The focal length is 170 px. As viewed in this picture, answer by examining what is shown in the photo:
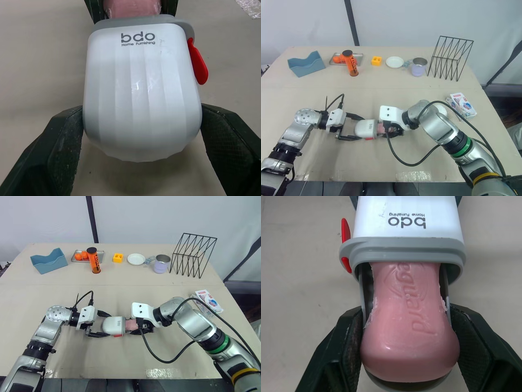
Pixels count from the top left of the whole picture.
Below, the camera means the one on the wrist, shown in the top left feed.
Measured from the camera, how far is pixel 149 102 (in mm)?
76

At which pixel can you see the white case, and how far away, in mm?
(141,90), 79 mm

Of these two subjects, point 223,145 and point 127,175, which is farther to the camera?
point 127,175

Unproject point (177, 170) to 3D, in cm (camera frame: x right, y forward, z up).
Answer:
(2.6, 9.4, -4.0)

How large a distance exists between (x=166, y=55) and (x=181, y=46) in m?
0.013

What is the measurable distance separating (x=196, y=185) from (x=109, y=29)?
98 millimetres

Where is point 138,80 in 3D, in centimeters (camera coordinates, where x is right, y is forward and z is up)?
(0.4, 8.1, 0.8)

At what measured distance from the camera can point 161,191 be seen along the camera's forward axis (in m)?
0.091

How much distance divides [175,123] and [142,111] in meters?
0.015

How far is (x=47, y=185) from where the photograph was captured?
57mm

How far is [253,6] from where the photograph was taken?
0.611 ft

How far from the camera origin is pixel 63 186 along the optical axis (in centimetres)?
6.5

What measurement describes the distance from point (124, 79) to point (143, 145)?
32 millimetres

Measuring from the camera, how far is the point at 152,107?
7.5 centimetres

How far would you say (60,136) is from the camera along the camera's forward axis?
0.064m

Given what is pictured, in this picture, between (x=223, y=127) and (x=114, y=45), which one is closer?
(x=223, y=127)

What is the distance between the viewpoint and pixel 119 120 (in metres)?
0.075
